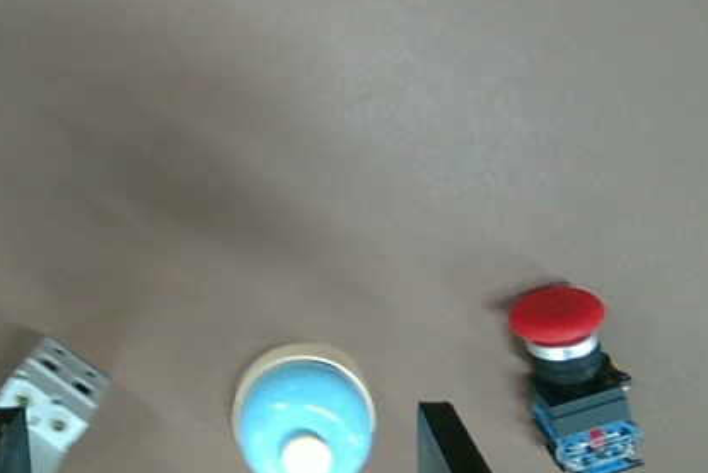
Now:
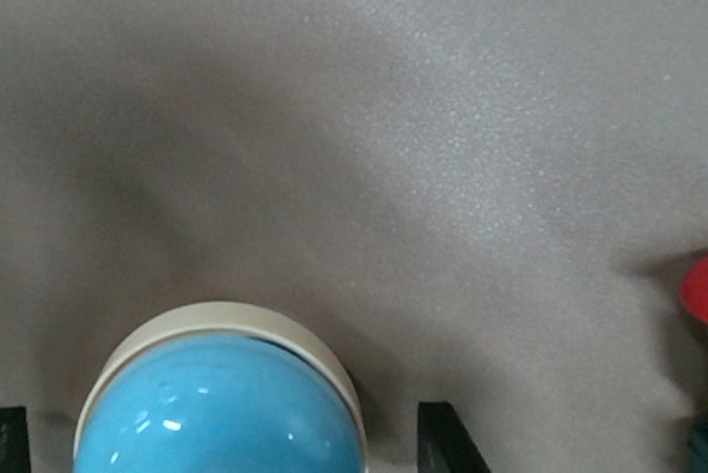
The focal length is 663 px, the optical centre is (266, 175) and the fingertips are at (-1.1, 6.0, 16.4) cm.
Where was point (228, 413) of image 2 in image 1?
[306, 397]
